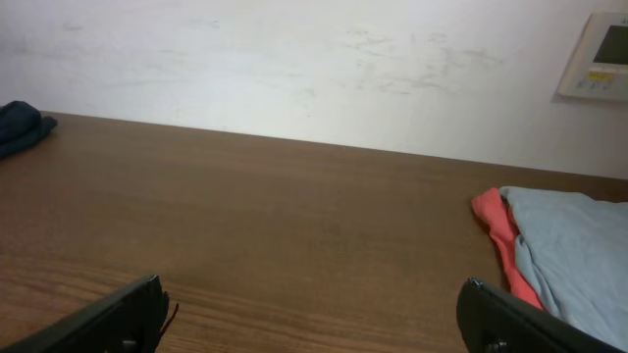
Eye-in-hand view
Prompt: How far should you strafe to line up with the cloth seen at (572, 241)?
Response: right by 29.3 centimetres

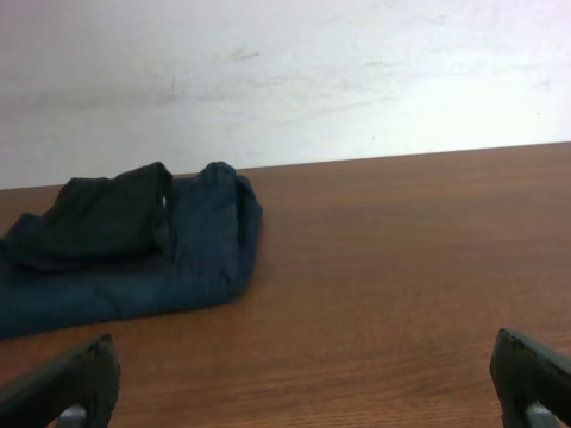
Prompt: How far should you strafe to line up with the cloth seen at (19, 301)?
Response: left by 24.2 centimetres

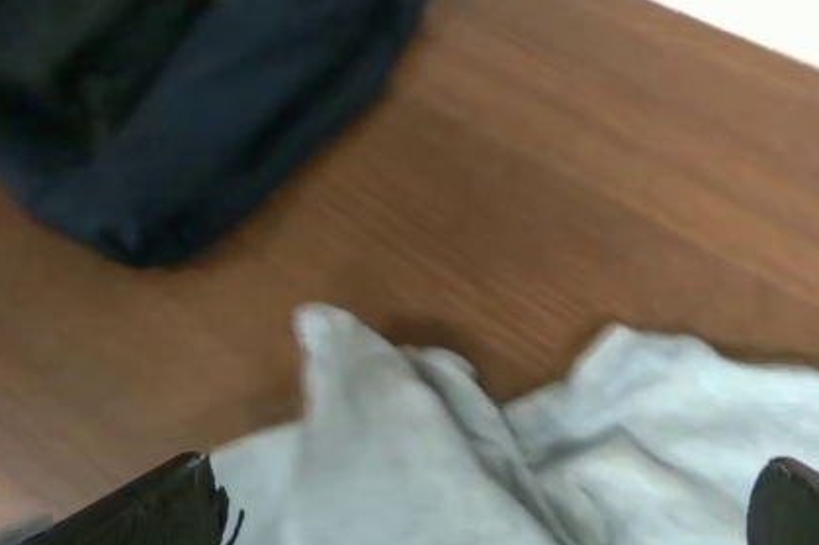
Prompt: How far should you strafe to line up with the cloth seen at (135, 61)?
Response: left by 19.1 centimetres

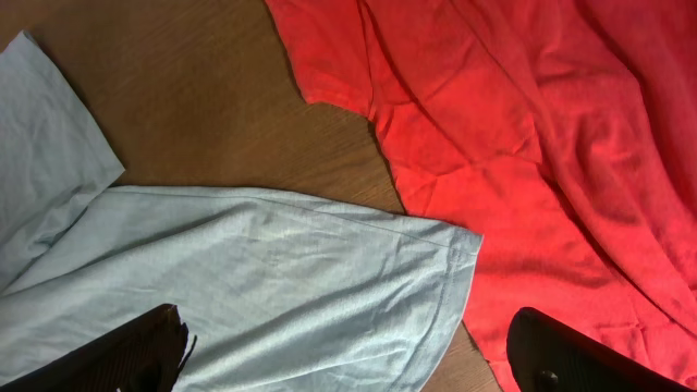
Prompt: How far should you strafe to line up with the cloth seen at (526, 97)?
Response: right by 14.5 centimetres

